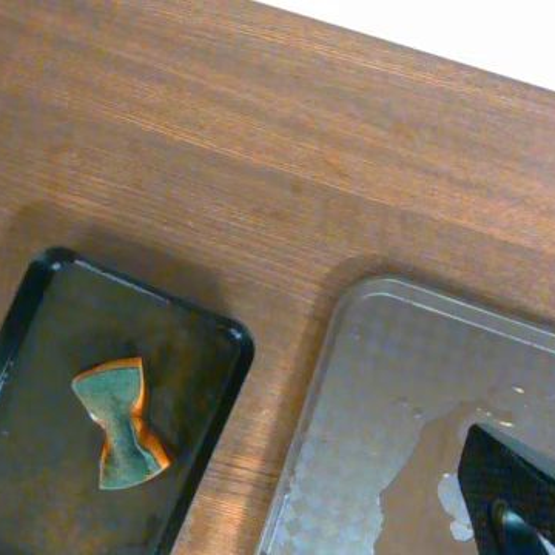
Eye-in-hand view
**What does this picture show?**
It shows a bow-shaped green and orange sponge on a dark tray, next to a larger greyish tray on a brown wooden surface.

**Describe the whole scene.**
A wooden surface holds a dark tray on the left and a greyish tray on the right. A green and orange sponge, pinched in the middle, sits on the dark tray, while the greyish tray has a wet-looking patch. A dark object pokes in at the lower right edge, and the area beyond the wood at the top right is white.

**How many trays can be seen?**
Two trays.

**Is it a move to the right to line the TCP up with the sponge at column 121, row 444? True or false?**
False.

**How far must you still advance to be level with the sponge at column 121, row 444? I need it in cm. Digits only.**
22.1

